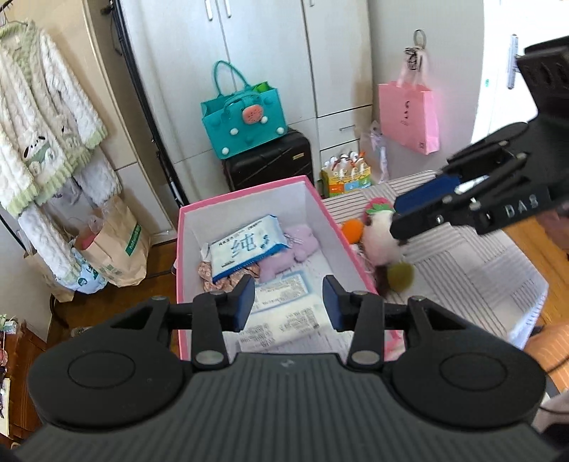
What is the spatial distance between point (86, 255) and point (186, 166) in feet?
1.977

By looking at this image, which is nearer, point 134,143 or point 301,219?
point 301,219

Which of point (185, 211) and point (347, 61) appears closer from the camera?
point (185, 211)

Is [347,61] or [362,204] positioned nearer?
[362,204]

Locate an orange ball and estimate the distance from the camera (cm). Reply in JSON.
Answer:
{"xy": [352, 227], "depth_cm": 42.3}

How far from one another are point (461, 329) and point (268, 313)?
302 millimetres

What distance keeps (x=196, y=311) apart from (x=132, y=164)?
1264 mm

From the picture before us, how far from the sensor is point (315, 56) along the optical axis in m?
1.021

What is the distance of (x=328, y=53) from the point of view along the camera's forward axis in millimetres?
1029

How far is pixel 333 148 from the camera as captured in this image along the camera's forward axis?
1374mm

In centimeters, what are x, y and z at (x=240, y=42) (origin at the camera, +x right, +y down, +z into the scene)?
(-18.3, -70.5, 87.6)

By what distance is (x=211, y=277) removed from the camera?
383 mm

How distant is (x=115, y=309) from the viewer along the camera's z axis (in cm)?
112.3

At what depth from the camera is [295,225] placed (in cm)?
46.2

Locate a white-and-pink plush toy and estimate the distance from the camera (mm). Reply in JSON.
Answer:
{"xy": [377, 235], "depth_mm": 379}

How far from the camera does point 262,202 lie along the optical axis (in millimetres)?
427

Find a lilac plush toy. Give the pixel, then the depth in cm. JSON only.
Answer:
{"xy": [295, 249], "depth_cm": 41.0}

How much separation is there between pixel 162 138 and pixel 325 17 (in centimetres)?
88.6

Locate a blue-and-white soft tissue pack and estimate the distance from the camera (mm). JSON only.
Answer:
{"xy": [245, 249], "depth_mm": 402}

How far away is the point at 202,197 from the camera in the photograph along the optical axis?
1240mm

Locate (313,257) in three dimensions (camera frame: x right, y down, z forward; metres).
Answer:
(0.044, 0.061, 0.425)
